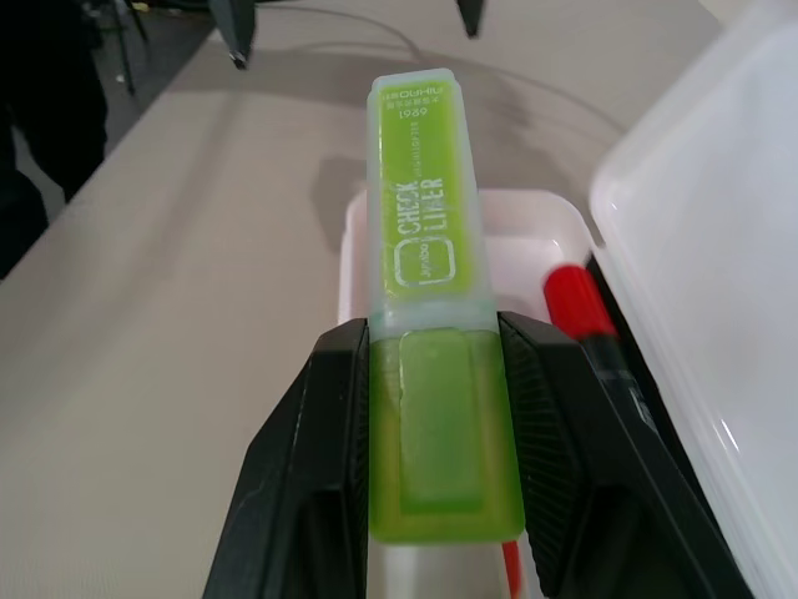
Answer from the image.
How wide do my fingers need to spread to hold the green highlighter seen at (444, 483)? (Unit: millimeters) 24 mm
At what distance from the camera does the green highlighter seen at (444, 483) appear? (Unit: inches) 3.0 in
